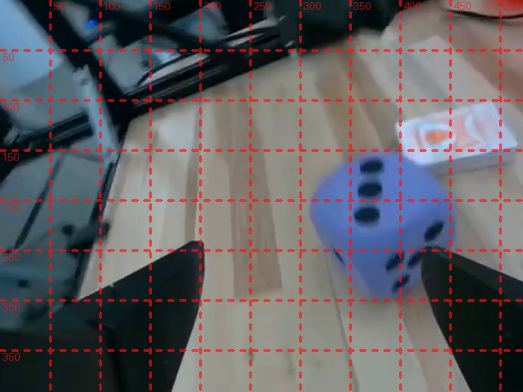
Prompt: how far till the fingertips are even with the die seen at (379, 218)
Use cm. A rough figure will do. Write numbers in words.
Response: Eleven centimetres.

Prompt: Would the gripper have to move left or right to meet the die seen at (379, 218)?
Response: Right.

